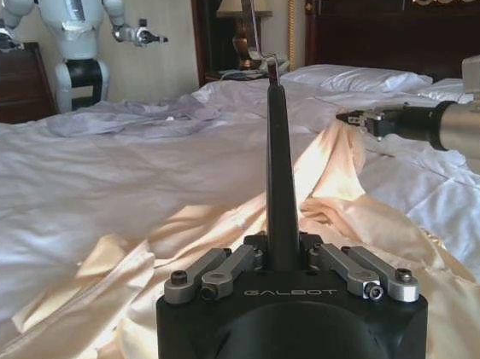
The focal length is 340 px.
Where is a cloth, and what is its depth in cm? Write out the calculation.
Position in the image: (184, 117)
Edges: (48, 126), (219, 112)
Size in the image = √((219 − 48)² + (126 − 112)²) = 172 px
True size ≈ 61.9 cm
Distance = focal length × true size / size in the image = 340 × 61.9 / 172 = 122.4 cm
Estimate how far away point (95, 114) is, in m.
1.194
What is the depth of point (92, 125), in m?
1.177
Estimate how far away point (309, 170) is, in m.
0.595
